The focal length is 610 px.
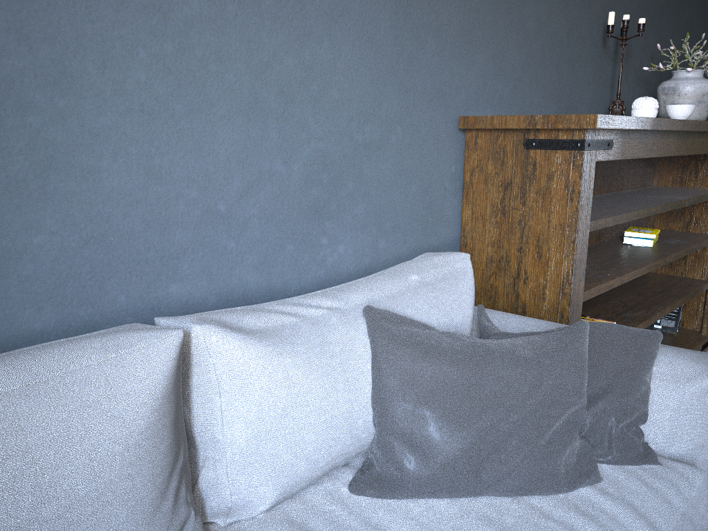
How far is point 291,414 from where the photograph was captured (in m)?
1.12

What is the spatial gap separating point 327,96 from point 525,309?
927mm

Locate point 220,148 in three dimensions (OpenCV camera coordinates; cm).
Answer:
(-30, -28, 137)

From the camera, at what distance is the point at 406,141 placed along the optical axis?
183 cm

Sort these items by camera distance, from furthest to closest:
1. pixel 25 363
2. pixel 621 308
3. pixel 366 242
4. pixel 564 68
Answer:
pixel 621 308 > pixel 564 68 > pixel 366 242 > pixel 25 363

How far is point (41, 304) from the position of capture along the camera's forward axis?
1140 mm

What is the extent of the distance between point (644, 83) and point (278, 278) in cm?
251

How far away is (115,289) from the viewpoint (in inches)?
48.8

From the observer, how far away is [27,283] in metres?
1.12

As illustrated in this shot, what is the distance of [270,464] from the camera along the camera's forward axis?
3.67ft

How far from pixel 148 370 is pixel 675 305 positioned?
256 centimetres

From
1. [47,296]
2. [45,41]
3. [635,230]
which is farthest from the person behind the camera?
[635,230]

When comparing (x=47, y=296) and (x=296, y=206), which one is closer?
(x=47, y=296)

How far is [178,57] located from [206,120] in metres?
0.14

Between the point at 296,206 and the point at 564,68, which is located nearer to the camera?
the point at 296,206

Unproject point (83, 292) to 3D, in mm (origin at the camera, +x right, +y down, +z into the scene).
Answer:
(-527, 33, 1193)

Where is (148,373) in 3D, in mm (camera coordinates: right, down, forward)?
(-319, 152, 955)

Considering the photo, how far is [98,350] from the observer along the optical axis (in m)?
0.95

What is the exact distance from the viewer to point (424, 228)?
1.97 metres

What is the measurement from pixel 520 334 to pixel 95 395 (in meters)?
0.95

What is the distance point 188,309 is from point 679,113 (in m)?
2.23

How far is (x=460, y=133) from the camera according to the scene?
2028mm

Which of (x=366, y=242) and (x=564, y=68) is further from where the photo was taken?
(x=564, y=68)
